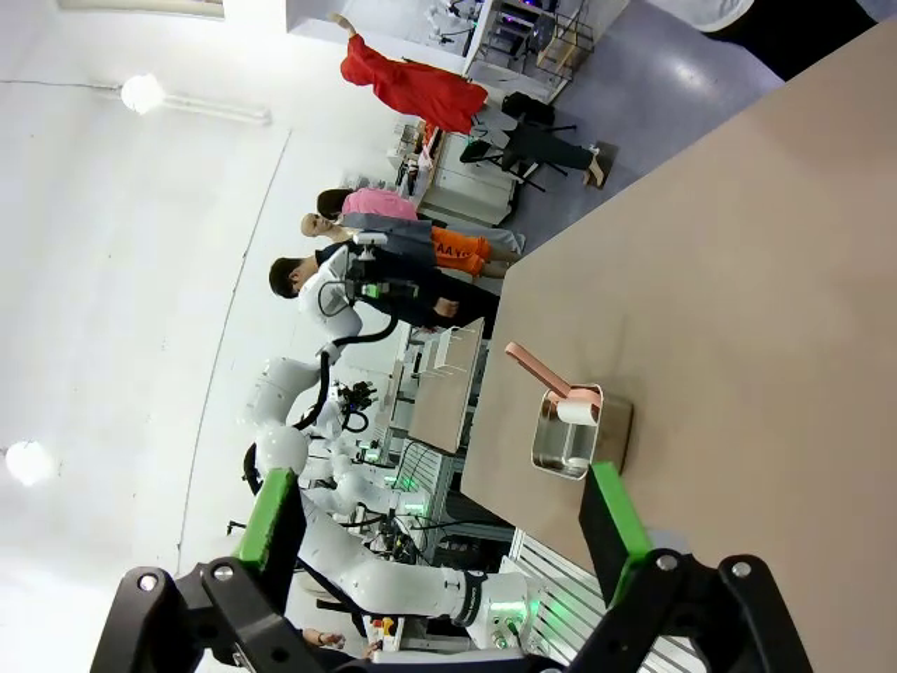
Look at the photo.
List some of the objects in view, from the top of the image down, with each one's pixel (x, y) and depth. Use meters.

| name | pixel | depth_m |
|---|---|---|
| black office chair | [523, 108] | 3.518 |
| white cabinet | [481, 194] | 4.082 |
| white cylinder | [571, 411] | 0.707 |
| metal tray | [559, 447] | 0.771 |

